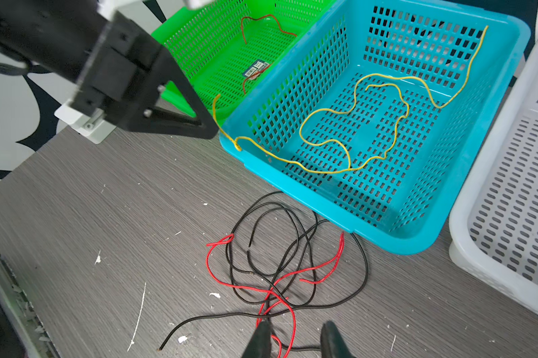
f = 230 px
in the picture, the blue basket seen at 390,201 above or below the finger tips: Above.
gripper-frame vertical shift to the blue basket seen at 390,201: 5.1 cm down.
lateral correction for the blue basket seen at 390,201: Right.
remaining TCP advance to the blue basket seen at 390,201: 22.0 cm.
